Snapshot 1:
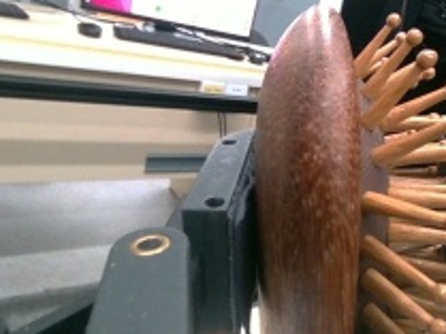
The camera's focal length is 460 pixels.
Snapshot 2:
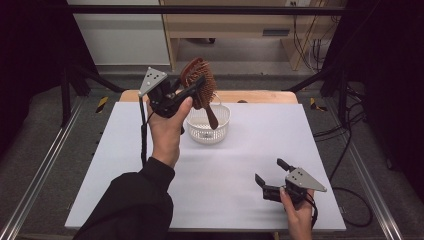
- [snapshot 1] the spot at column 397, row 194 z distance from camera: 9.6 cm
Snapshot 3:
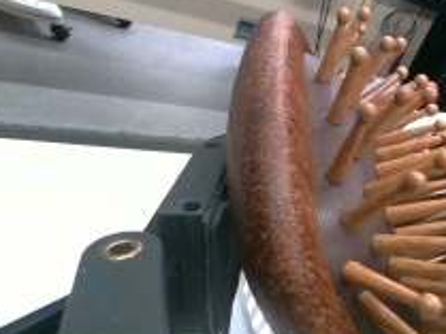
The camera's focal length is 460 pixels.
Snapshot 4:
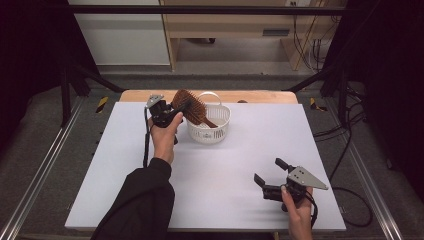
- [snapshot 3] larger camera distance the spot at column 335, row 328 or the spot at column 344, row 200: the spot at column 344, row 200
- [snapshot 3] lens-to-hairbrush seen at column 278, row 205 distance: 7.0 cm
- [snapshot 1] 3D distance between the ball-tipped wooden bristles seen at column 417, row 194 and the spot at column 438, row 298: 2.2 cm
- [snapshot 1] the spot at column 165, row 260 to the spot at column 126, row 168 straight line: 148.9 cm
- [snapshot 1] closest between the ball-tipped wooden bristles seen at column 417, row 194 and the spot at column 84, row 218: the ball-tipped wooden bristles seen at column 417, row 194
